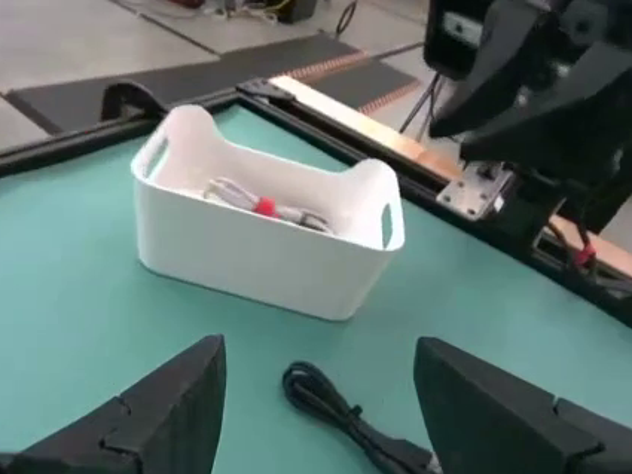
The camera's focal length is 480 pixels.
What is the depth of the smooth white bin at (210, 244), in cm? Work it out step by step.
Actual size ≈ 17.7 cm
Edges: (136, 177), (392, 254)
Size in pixels = sqrt((392 - 136)^2 + (254 - 177)^2) = 267 px
Distance = focal length * actual size / size in pixels = 480 * 17.7 / 267 = 31.8 cm
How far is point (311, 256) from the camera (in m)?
0.33
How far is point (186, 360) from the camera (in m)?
0.09
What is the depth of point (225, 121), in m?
0.58
